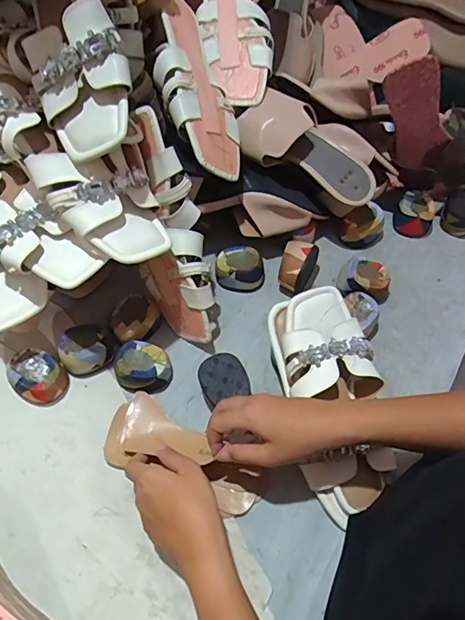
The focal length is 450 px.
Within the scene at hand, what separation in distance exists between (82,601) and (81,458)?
0.423 feet

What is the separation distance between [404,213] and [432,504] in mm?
448

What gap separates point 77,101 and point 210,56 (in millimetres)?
217

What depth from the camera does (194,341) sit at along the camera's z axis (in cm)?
54.2

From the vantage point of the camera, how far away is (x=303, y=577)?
0.43 metres

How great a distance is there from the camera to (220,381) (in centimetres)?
49.1

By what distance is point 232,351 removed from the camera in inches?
21.47

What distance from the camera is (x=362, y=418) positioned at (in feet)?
1.25

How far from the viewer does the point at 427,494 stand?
0.27 meters

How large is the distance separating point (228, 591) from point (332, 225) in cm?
45.3

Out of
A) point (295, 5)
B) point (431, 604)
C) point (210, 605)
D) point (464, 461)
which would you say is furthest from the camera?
point (295, 5)

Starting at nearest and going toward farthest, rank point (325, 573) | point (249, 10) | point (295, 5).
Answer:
point (325, 573)
point (249, 10)
point (295, 5)

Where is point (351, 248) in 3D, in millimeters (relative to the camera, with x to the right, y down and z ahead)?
(162, -84, 618)

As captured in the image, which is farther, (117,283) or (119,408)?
(117,283)

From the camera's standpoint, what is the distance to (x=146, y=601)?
41.7 centimetres

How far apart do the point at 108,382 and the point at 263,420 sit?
211 mm

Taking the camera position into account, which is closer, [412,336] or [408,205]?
[412,336]

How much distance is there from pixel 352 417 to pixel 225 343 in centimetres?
20.6

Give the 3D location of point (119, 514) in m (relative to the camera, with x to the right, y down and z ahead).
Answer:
(-0.112, 0.203, 0.451)

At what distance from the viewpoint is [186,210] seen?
477 mm

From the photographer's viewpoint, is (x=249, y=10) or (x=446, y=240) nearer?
(x=249, y=10)

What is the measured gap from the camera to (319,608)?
41.5 cm

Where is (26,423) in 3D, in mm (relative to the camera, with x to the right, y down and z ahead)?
(-223, 123, 490)
